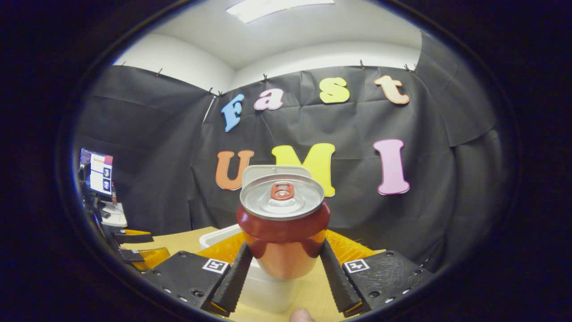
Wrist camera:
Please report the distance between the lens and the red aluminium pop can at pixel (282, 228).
about 7.5 cm
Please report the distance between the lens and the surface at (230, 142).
about 98.7 cm
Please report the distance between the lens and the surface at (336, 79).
about 75.2 cm
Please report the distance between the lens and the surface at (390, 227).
about 50.0 cm
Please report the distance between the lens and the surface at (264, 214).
about 7.7 cm
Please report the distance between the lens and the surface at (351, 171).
about 63.6 cm
